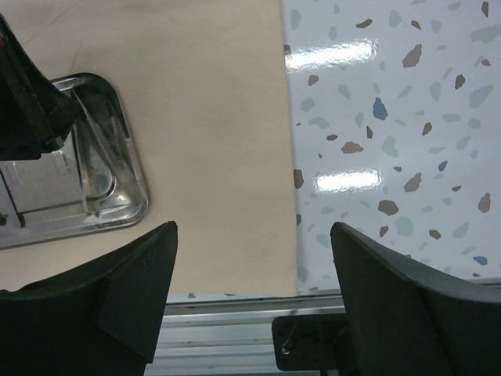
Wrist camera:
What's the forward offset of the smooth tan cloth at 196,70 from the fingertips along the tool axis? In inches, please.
Roughly 7.9 in.
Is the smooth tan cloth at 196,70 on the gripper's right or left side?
Left for the smooth tan cloth at 196,70.
